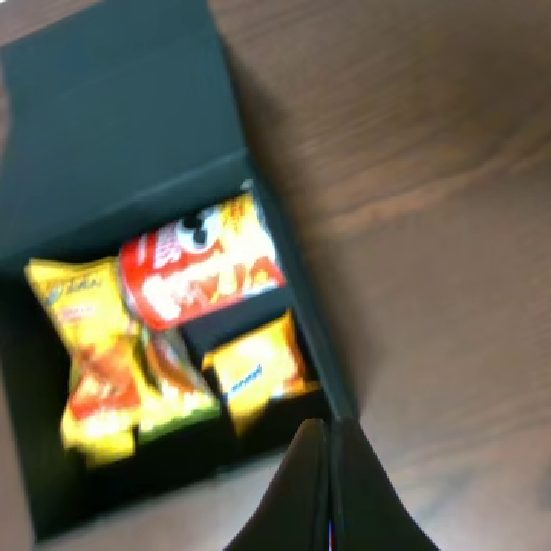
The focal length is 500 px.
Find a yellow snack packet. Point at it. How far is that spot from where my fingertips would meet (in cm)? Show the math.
Where the fingertips would meet: at (322, 455), depth ≈ 9.5 cm
Yellow snack packet: at (257, 365), depth ≈ 33.5 cm
Ahead = object depth − fingertip depth = 33.5 − 9.5 = 24.0 cm
Right of the fingertips ≈ -4.4 cm
Down from the fingertips ≈ 2.7 cm
Total distance = √(ahead² + right² + down²) = √(24.0² + (-4.4)² + 2.7²) = 24.5 cm
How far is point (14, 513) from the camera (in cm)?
37.2
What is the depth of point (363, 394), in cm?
35.0
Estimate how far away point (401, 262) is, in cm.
36.4
